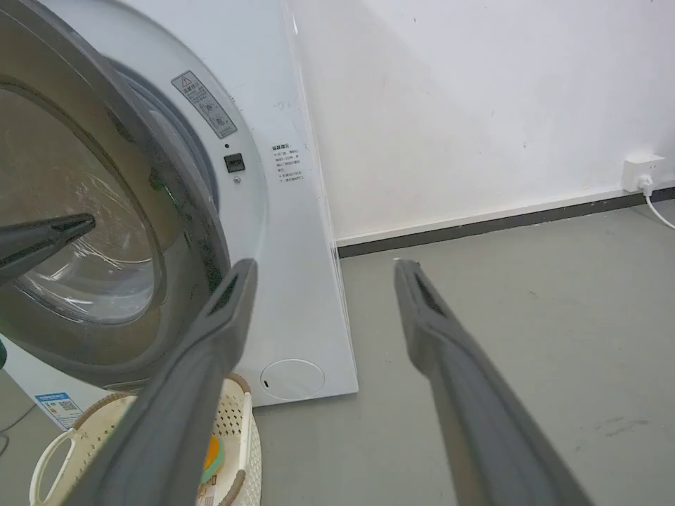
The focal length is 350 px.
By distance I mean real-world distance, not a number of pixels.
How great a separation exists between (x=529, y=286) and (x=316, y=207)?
655 mm

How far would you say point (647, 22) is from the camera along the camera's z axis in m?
0.82

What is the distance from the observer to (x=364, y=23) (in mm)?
769

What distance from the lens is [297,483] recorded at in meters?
0.55

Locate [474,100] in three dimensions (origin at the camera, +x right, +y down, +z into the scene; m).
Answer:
(0.347, -0.387, 0.880)

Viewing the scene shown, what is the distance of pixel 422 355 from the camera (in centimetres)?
8.9

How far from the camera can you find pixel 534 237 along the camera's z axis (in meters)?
1.03

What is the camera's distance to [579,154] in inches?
38.68

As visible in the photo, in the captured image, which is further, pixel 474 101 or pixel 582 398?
pixel 474 101

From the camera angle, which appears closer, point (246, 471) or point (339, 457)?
point (246, 471)

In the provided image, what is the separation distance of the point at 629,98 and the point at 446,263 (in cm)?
64.5

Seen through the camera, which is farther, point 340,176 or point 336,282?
point 340,176

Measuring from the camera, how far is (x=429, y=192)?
99.2 cm

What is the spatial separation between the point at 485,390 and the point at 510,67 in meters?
1.00

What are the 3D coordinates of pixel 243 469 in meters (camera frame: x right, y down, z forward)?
(-0.117, 0.271, 0.421)

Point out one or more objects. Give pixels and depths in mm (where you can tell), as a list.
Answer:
- door [47, 161]
- machine [287, 282]: 503 mm
- wall socket [642, 172]: 994 mm

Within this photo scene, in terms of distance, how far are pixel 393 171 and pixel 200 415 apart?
940 mm

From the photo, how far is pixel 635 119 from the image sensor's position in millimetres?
943
